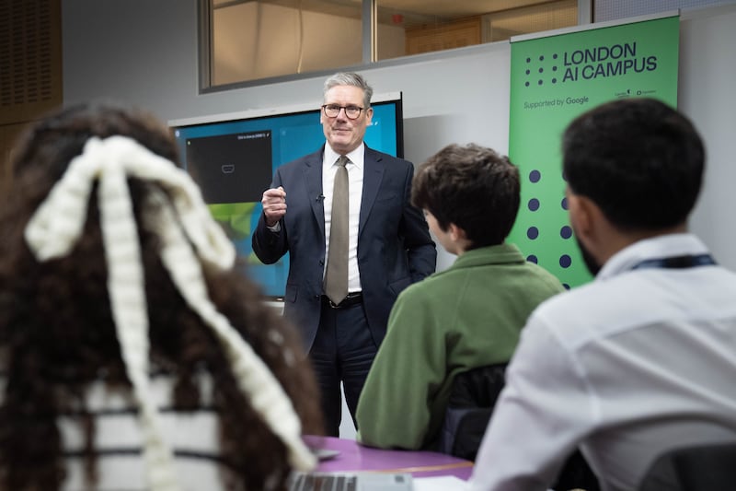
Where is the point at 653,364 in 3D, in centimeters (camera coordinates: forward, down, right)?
(103, 16, 38)

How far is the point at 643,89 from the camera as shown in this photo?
11.2ft

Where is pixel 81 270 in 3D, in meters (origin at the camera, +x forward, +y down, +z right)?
(0.76, 0.02, -0.28)

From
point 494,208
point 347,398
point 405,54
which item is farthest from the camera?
point 405,54

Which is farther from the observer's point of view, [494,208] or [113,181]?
[494,208]

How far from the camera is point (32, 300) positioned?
762mm

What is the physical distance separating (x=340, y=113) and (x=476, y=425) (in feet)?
6.24

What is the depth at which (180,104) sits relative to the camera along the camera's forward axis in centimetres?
523

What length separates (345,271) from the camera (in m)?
3.06

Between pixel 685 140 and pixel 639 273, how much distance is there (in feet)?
0.73

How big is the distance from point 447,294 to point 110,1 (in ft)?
15.4

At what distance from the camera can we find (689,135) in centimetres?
115

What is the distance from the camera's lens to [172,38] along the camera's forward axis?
5.27 metres

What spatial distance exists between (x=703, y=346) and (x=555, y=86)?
2.80 meters

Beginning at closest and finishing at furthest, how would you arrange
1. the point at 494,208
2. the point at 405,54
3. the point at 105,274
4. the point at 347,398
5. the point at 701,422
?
the point at 105,274
the point at 701,422
the point at 494,208
the point at 347,398
the point at 405,54

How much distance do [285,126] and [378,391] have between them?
3041 mm

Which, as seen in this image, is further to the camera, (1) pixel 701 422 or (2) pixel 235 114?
(2) pixel 235 114

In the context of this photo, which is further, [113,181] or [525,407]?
[525,407]

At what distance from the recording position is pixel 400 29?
4441mm

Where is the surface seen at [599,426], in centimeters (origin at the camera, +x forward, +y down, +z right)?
(103, 24, 31)

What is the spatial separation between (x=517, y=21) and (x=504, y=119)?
514 mm

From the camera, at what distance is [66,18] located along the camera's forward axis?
5801 millimetres

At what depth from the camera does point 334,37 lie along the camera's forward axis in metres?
4.73
